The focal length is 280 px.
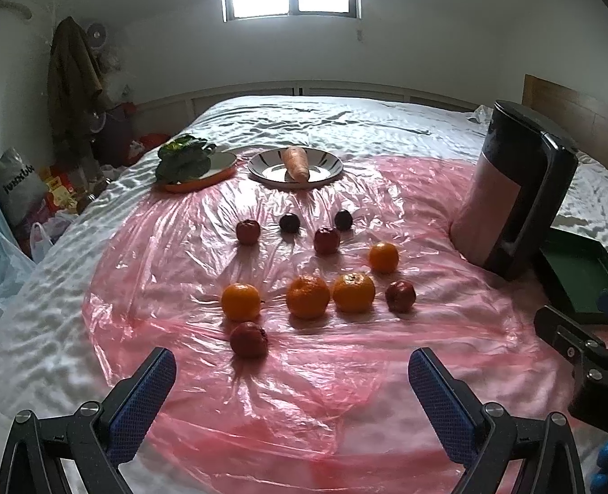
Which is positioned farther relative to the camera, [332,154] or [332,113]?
[332,113]

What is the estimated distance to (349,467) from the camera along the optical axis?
0.443ft

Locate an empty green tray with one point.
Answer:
(580, 277)

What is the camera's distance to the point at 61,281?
0.278 metres

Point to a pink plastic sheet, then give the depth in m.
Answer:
(288, 407), 0.176 m

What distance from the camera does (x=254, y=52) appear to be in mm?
1560

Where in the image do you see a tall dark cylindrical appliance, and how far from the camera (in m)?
(513, 192), 0.256 m

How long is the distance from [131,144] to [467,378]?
209.0cm

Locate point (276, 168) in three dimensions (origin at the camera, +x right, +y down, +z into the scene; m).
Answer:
(-0.058, -0.167, 0.568)

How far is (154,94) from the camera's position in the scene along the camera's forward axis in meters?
1.658

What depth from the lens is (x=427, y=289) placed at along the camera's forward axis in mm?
281

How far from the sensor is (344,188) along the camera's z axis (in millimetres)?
456

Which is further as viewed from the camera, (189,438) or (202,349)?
(202,349)

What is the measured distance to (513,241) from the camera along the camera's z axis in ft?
0.910

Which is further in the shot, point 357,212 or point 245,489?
point 357,212

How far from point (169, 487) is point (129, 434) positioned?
13.2 centimetres

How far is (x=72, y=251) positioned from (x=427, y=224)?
1.859 ft

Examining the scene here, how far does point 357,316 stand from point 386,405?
3.95 inches

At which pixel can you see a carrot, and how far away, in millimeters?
[296,169], 452 millimeters

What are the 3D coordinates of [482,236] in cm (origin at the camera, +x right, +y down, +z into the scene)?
(24.4, -2.0, 32.1)

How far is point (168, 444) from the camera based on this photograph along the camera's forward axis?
0.473 ft
